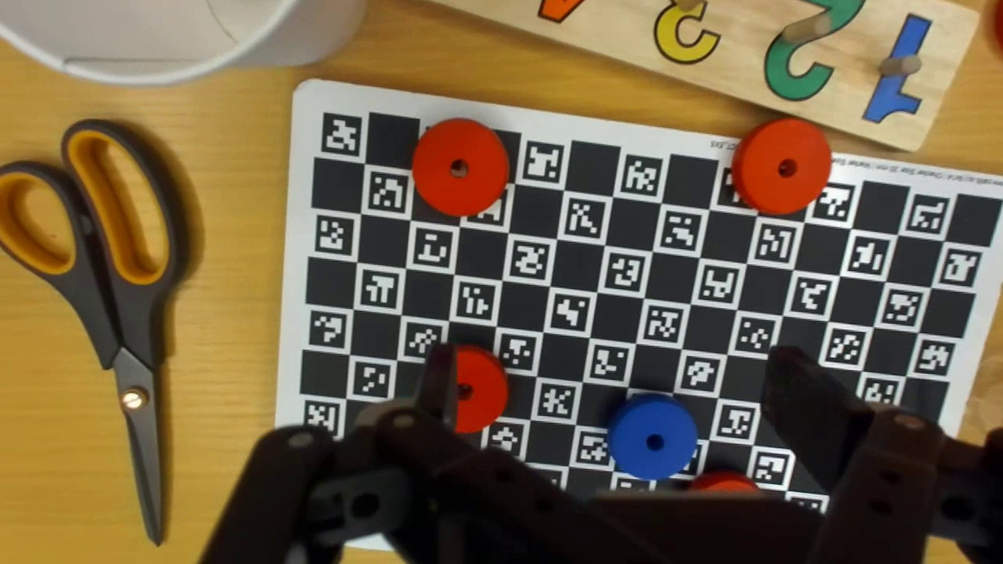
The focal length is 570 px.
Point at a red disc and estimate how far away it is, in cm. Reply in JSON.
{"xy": [482, 381], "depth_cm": 23.6}
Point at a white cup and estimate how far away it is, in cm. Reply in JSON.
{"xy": [116, 41], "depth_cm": 14.6}
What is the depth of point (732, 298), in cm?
24.3
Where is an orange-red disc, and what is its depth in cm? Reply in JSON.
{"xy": [461, 157], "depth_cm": 22.0}
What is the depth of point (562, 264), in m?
0.239
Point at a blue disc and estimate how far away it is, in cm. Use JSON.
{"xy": [653, 428], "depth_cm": 24.2}
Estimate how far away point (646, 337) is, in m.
0.245
